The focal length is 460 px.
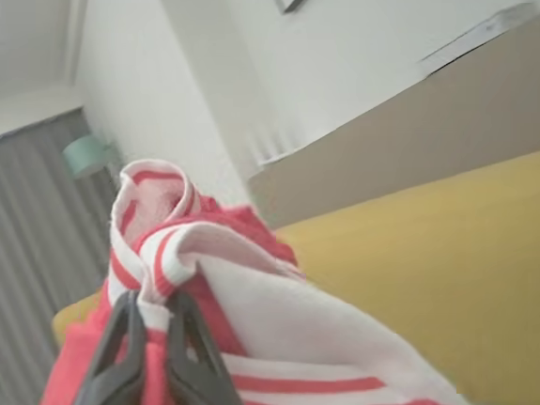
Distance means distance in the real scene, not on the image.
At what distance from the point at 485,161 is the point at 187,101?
132.2cm

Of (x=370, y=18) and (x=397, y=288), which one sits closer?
(x=397, y=288)

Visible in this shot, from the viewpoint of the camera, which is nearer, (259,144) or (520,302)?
(520,302)

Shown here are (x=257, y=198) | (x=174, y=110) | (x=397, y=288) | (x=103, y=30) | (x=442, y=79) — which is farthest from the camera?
(x=103, y=30)

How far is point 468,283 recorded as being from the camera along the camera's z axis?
0.817m

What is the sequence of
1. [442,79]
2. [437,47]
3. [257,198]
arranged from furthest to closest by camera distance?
[257,198] > [437,47] > [442,79]

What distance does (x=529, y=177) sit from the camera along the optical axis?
778 mm

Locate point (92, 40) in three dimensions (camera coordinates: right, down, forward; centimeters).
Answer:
(-111.4, -103.5, 288.9)

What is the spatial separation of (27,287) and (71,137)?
128.2 centimetres

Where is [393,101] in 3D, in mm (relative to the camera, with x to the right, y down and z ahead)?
(283, -235, 1243)

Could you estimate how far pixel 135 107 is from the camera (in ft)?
8.712

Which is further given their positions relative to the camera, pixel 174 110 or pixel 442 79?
pixel 174 110

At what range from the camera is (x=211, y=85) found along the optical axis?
196.4 centimetres

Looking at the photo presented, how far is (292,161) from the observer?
1.649m

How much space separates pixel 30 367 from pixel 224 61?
264.0 cm

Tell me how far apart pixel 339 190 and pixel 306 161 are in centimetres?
15.5

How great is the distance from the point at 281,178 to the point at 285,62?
494 millimetres

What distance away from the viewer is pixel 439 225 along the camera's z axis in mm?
864

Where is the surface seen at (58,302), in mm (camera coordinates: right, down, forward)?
(-1624, 758, 3276)

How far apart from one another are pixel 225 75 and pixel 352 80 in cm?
55.3

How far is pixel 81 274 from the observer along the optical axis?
3412mm

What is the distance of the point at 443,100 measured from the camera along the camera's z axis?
1124 mm

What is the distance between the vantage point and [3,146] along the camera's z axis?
335.3 cm
